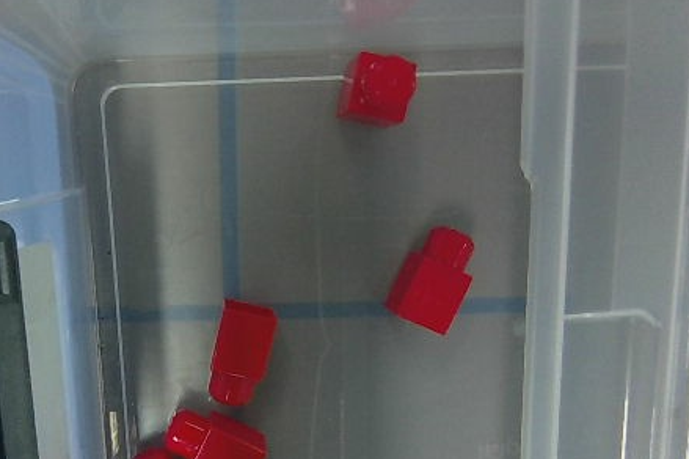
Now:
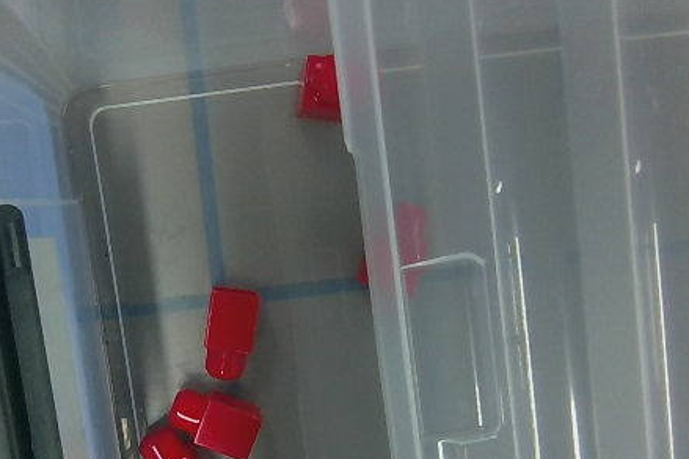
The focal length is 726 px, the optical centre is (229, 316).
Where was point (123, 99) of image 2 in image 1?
[141, 78]
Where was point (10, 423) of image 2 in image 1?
out of view
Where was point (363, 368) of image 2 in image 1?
[381, 399]
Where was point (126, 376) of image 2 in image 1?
[120, 387]
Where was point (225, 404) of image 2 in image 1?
[227, 432]
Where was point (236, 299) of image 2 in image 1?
[250, 318]
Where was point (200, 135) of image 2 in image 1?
[225, 127]
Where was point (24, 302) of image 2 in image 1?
[9, 337]
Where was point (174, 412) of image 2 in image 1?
[171, 435]
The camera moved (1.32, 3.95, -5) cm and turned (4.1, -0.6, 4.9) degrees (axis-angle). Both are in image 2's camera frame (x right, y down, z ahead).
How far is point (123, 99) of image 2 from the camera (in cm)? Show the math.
Match in image 1: (141, 78)
Lens distortion: small
Without the rotation = (141, 78) rotated by (-4.1, 0.6, -4.9) degrees = (133, 142)
Disparity in y = 142 - 99 = 43 px
Pixels from centre = 142 - 316 = -174 px
Depth = (focal length * move down - pixels from centre * move ahead) / disparity = (726 * 3.95 - (-174) * (-5)) / 43 = (2867.7 - 870) / 43 = 1997.7 / 43 = 46.5 cm
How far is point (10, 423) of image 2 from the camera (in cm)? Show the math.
Match in image 1: out of view, so can't triangulate
Estimated depth: about 31.8 cm
